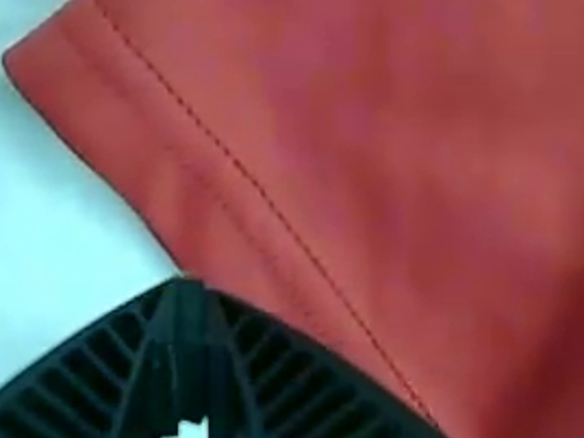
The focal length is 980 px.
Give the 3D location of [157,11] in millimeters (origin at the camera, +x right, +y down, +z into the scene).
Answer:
(-22, -34, 161)

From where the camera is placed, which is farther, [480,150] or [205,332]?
[480,150]

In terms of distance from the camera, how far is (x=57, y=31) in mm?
161

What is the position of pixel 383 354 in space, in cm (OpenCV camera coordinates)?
(1.7, 2.5, 18.5)

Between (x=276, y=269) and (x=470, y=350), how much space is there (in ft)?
0.132

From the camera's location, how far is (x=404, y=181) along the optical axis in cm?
17.3

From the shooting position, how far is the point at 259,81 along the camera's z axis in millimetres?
166

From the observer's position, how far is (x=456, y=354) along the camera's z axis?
0.610 ft

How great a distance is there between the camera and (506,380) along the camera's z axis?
188 millimetres

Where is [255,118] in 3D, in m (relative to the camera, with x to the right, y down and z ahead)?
(-0.006, -0.017, 0.169)

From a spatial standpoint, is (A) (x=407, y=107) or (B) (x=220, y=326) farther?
(A) (x=407, y=107)

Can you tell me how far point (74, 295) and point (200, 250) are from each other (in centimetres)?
2.7

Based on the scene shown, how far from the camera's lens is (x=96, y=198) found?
0.176 m

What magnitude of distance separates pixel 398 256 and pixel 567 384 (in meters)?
0.040

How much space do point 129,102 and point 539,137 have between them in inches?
2.79

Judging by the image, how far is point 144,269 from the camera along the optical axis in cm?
18.1

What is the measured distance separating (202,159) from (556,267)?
0.067 metres

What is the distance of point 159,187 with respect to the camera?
169 millimetres

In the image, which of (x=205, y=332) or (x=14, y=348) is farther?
(x=14, y=348)

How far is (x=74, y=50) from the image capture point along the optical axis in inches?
6.37

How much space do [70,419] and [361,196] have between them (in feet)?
0.275
